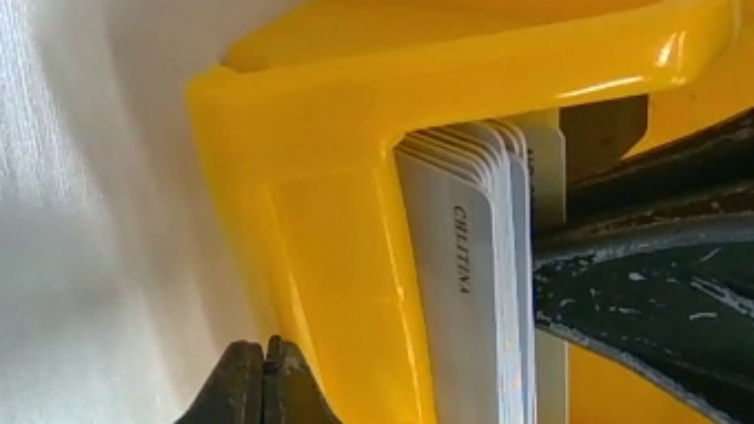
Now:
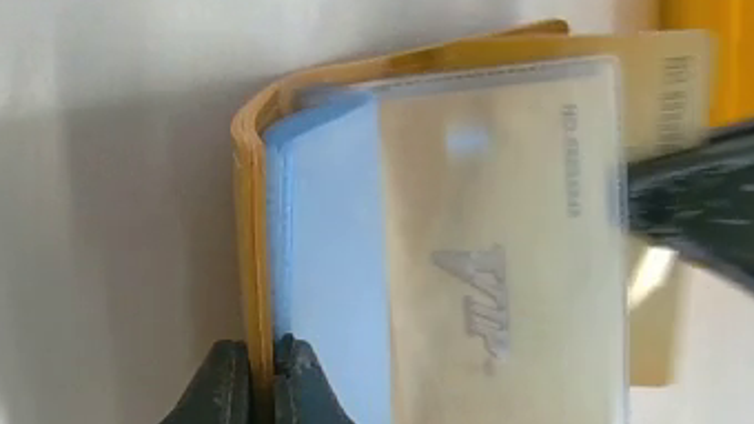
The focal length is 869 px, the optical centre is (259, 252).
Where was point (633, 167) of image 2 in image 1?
moved
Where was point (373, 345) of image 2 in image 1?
out of view
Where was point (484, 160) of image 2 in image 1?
out of view
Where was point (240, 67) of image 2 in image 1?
out of view
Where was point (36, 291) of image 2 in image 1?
out of view
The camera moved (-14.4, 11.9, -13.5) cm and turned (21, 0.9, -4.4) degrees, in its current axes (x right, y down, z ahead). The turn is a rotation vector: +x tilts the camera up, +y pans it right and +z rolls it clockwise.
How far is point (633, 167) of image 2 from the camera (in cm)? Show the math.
In image 1: it moved, so can't triangulate
Estimated depth ≈ 18.4 cm
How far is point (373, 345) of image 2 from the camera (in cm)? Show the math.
In image 1: out of view, so can't triangulate
Estimated depth ≈ 17.8 cm
